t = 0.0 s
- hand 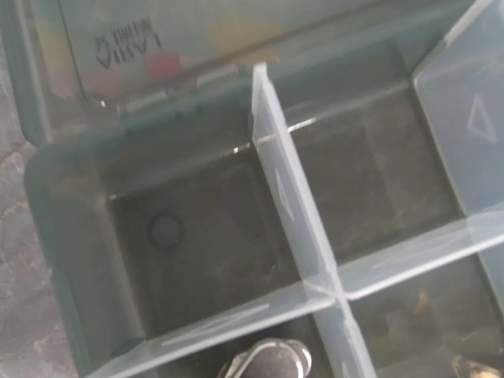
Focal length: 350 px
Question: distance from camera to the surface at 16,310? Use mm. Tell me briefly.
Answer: The scene depth at the surface at 16,310 is 141 millimeters.

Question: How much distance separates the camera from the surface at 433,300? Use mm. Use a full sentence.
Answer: The range from the camera to the surface at 433,300 is 145 millimeters.

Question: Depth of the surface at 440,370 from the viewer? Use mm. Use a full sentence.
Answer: The image puts the surface at 440,370 at a depth of 139 millimeters.

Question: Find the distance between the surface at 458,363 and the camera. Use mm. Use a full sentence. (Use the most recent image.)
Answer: Seen from the camera, the surface at 458,363 lies at a depth of 140 millimeters.

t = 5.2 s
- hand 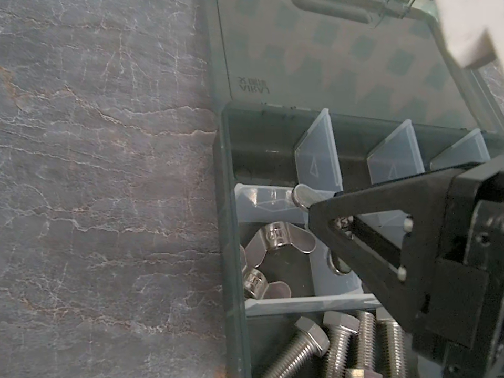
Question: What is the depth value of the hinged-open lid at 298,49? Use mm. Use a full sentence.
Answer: Seen from the camera, the hinged-open lid at 298,49 lies at a depth of 363 millimeters.

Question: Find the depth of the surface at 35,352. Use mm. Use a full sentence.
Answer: The range from the camera to the surface at 35,352 is 190 millimeters.

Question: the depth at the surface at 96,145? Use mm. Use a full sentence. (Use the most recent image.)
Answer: The surface at 96,145 has a depth from the camera of 256 millimeters.

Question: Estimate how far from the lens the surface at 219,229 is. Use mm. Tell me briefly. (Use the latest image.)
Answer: The depth of the surface at 219,229 is 252 millimeters.

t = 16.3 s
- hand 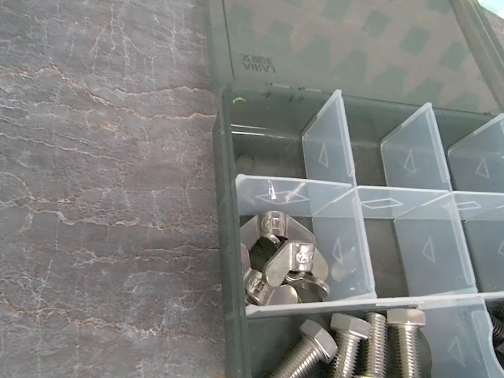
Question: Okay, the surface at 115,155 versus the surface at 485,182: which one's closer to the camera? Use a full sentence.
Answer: Between the surface at 115,155 and the surface at 485,182, the lens is nearest to the surface at 115,155.

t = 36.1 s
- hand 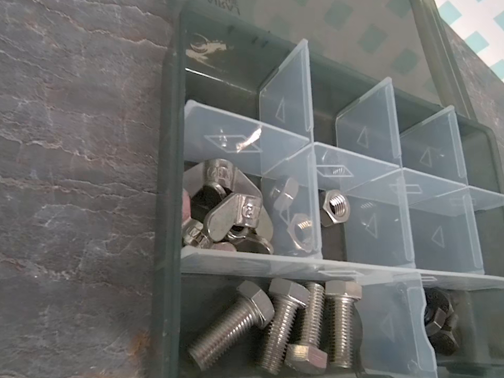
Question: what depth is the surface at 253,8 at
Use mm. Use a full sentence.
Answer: In camera coordinates, the surface at 253,8 has a depth of 291 millimeters.

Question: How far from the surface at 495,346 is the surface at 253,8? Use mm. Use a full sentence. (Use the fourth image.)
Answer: In the real scene, the surface at 253,8 and the surface at 495,346 are separated by 328 millimeters, point to point.

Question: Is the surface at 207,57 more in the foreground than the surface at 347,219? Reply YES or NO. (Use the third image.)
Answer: NO

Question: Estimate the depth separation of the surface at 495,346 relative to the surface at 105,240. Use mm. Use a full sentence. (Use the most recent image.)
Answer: Behind the surface at 105,240, at a greater camera distance, sits the surface at 495,346, by 113 millimeters.

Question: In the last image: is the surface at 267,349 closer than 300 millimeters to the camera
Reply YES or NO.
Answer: YES

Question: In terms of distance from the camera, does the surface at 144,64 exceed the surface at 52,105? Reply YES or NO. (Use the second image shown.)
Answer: YES

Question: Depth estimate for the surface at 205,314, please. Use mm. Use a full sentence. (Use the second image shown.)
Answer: The camera's distance to the surface at 205,314 comes out to 230 millimeters.

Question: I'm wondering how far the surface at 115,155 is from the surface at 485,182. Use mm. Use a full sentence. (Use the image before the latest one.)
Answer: The distance from the surface at 485,182 to the surface at 115,155 is 284 millimeters.

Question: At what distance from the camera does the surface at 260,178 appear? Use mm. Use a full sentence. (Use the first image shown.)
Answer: Judging by eye, the surface at 260,178 is 150 millimeters from the camera.

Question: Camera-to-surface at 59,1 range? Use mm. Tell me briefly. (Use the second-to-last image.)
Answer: The scene depth at the surface at 59,1 is 265 millimeters.

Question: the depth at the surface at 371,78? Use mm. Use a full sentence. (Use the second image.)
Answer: The camera sees the surface at 371,78 at a depth of 382 millimeters.

